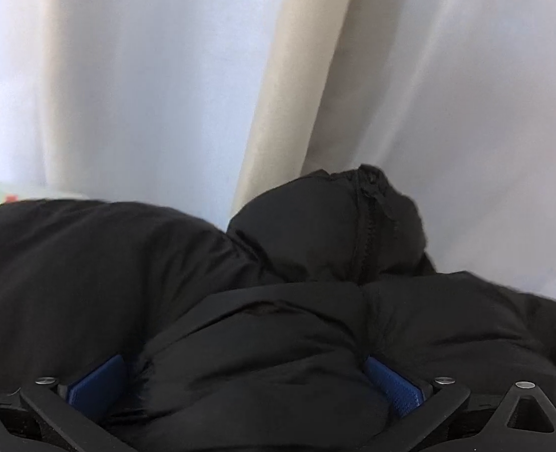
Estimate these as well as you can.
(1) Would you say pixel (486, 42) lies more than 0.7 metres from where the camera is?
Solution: no
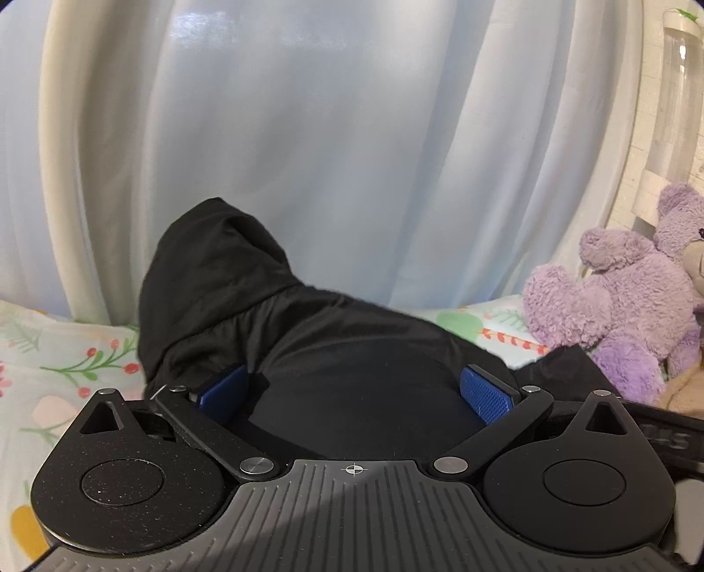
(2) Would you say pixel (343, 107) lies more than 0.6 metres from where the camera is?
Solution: no
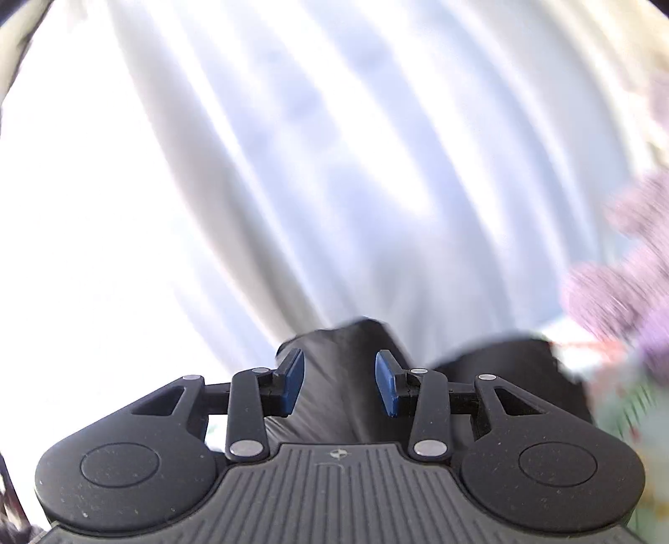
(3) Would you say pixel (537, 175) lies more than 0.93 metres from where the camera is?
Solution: no
